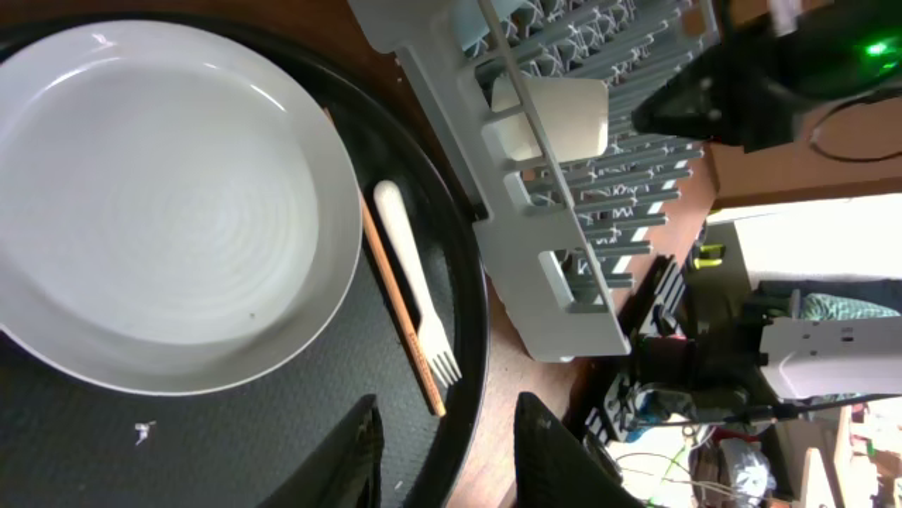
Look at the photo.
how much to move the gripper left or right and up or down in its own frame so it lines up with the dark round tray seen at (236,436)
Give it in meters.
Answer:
0.12 meters to the left; 0.13 meters down
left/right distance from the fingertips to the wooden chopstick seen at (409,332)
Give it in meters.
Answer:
0.03 meters to the left
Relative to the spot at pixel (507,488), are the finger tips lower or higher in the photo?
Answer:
Higher
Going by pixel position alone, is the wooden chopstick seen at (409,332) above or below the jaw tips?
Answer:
Above
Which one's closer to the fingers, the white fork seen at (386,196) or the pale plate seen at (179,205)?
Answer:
The pale plate
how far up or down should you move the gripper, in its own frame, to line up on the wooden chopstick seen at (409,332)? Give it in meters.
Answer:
0.13 meters down
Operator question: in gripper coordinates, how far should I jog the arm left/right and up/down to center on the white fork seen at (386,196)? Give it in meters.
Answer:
0.05 meters to the left; 0.04 meters down
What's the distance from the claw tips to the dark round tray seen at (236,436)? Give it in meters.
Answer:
0.21 meters
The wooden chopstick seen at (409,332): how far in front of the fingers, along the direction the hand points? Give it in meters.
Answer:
0.21 meters
